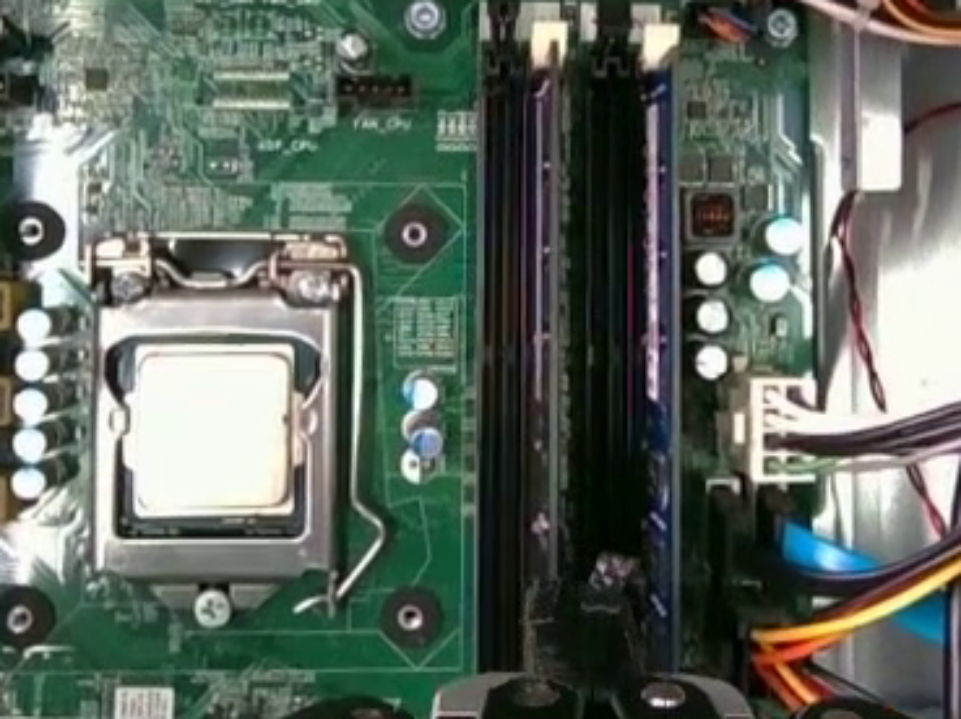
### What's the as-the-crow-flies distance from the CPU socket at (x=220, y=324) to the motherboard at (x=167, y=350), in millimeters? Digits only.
11

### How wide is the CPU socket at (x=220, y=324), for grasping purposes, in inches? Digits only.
1.8

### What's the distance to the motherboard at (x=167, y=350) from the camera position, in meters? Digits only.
0.197

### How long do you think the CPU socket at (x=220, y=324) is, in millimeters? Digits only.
67

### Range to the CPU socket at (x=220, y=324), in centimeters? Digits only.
19.8

